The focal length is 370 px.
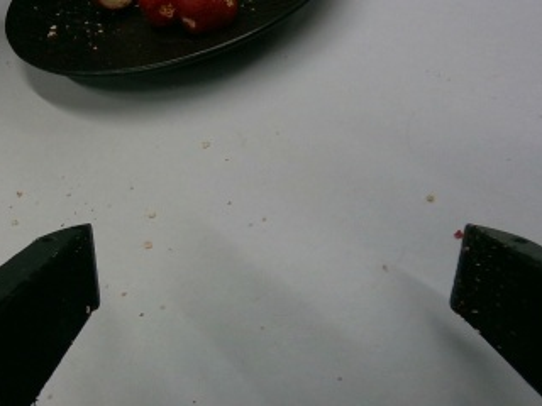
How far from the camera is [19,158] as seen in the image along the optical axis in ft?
0.560

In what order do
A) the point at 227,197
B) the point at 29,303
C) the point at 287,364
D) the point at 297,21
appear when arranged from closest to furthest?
1. the point at 29,303
2. the point at 287,364
3. the point at 227,197
4. the point at 297,21

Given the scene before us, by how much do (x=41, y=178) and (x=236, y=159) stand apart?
0.092 m

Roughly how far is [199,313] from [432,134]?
4.33 inches

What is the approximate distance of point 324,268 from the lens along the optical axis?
0.122m

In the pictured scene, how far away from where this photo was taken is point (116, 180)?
6.10 inches

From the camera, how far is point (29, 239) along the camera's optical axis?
0.470 ft

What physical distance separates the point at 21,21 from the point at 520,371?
0.275 metres

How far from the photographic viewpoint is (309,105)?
165 millimetres

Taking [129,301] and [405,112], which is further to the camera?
[405,112]

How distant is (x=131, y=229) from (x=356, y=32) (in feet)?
0.476

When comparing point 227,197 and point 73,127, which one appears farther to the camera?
point 73,127

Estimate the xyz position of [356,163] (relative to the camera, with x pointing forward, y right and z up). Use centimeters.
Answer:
(14.4, 3.2, 1.5)

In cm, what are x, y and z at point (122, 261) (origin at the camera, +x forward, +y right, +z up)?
(13.2, -5.5, -2.2)

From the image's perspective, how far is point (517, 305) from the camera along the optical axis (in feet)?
0.247

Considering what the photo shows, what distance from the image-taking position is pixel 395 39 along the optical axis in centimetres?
18.2

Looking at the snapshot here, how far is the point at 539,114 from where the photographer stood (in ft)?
0.480

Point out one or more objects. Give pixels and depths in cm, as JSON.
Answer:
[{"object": "white table", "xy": [237, 210], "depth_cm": 13.9}]
